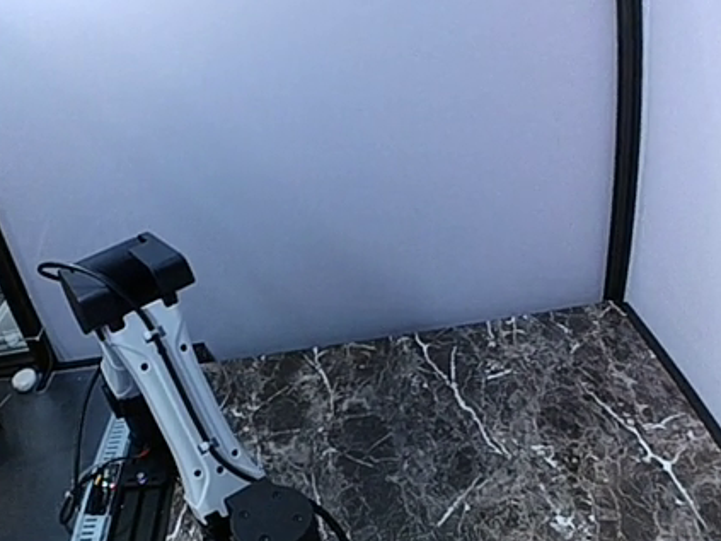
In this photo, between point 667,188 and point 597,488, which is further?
point 667,188

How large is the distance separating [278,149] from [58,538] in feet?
1.98

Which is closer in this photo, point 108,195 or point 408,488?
point 408,488

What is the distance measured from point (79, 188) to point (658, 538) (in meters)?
0.89

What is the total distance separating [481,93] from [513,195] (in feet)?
0.56

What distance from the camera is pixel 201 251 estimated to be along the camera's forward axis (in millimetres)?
873

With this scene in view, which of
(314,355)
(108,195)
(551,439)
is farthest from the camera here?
(314,355)

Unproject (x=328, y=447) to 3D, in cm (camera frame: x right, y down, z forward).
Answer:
(-4.0, 22.7, 72.7)

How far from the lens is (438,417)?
753 mm

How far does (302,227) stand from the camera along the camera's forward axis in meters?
0.87

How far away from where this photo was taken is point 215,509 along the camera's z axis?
0.42 m

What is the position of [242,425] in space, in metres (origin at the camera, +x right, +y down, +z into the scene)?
(-0.162, 0.214, 0.778)

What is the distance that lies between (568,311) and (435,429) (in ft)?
1.10

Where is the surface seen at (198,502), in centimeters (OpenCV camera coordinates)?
(-12.5, 18.1, 41.9)

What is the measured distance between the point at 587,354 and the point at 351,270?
384 millimetres

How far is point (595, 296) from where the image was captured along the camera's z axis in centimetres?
99.3

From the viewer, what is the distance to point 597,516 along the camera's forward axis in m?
0.58

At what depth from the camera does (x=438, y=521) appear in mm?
607

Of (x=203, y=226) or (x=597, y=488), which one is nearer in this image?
(x=597, y=488)

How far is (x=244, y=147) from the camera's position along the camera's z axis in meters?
0.80

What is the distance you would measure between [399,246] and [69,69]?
0.56m

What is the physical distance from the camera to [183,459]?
0.42 meters

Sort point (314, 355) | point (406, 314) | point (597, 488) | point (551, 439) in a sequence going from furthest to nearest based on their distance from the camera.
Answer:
point (406, 314)
point (314, 355)
point (551, 439)
point (597, 488)
